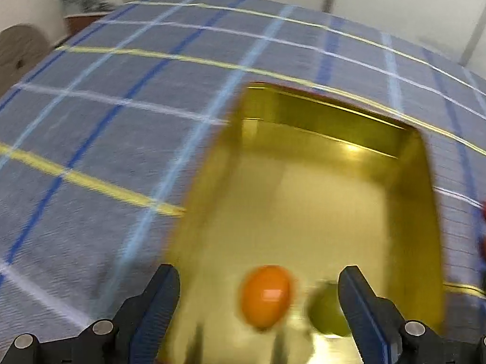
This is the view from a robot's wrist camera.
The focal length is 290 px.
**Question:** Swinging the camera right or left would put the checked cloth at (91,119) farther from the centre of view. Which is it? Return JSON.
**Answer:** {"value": "right"}

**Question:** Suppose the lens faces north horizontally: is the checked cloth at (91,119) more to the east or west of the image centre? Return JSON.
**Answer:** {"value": "west"}

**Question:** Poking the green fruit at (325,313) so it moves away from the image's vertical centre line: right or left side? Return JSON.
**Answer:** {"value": "left"}

